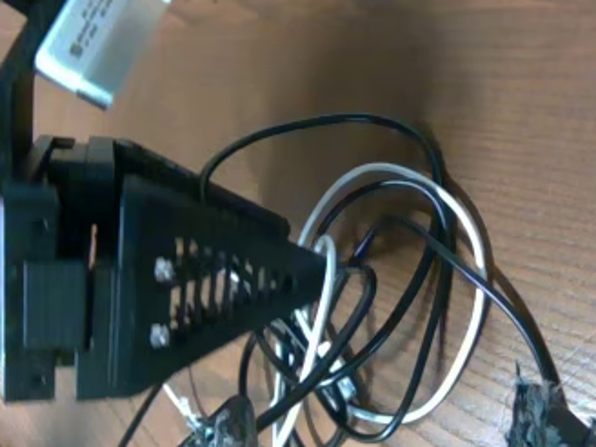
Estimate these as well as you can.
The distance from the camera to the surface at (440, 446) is 20 cm.
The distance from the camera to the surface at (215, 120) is 36 cm.
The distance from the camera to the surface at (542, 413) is 8 cm.
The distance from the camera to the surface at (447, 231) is 22 cm.
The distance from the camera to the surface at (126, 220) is 17 cm.
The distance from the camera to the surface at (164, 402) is 35 cm.
